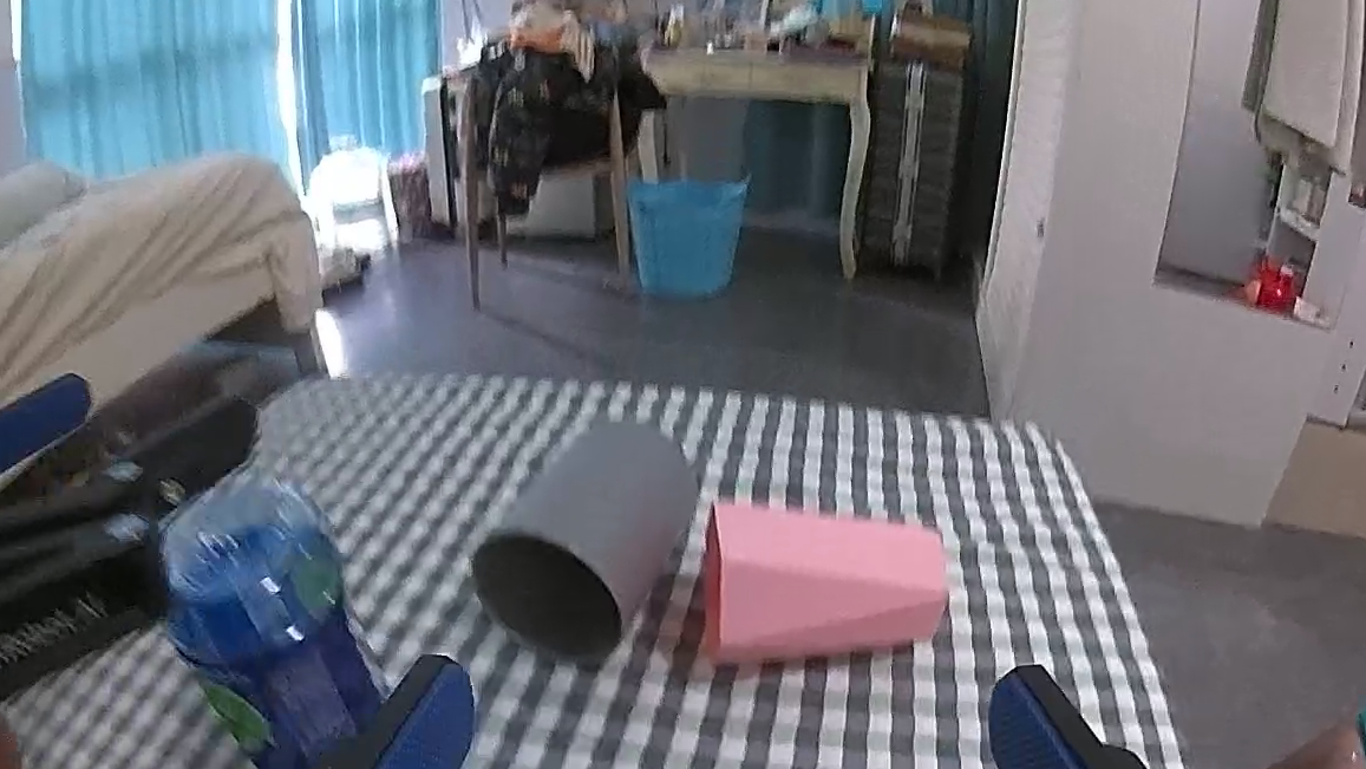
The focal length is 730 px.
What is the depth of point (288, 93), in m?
2.82
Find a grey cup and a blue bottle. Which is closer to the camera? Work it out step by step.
Grey cup: at (587, 540), depth ≈ 27.0 cm
Blue bottle: at (252, 561), depth ≈ 18.2 cm
Depths: 18.2 < 27.0
Answer: blue bottle
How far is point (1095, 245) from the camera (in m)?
1.04
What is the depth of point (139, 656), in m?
0.27
